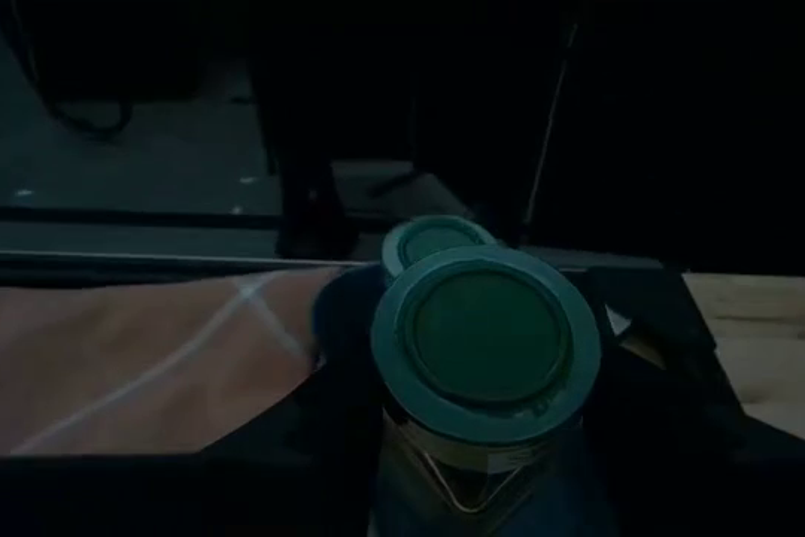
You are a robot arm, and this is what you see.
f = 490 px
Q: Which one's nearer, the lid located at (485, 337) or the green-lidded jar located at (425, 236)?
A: the lid
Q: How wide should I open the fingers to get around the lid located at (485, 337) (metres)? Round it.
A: 0.04 m
